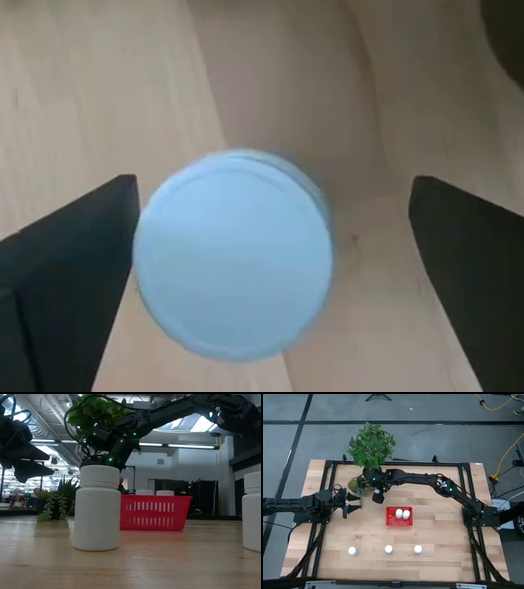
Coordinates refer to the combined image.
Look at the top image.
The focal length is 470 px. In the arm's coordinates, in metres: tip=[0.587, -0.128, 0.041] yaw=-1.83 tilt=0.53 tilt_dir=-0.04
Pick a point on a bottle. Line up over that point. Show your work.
Bottle: pixel (233, 251)
Spot straight below the gripper: (274, 212)
Error right in the image ~ -0.005 m
Error up in the image ~ -0.005 m
Image right, in the arm's axes = (cos(yaw), sin(yaw)) = (cos(-1.83), sin(-1.83)) = (-0.256, -0.967)
Image up, in the arm's axes = (-sin(yaw), cos(yaw)) = (0.967, -0.256)
Move = error right * image right + error up * image up = -0.005 * (-0.256, -0.967) + (-0.005) * (0.967, -0.256) = (-0.004, 0.006) m
Target = tip + move = (0.587, -0.128) + (-0.004, 0.006) = (0.583, -0.122) m
Length of the move = sqrt((-0.004)**2 + 0.006**2) = 0.007 m
Lined up already (within 0.02 m)? 0.007 < 0.02, so yes
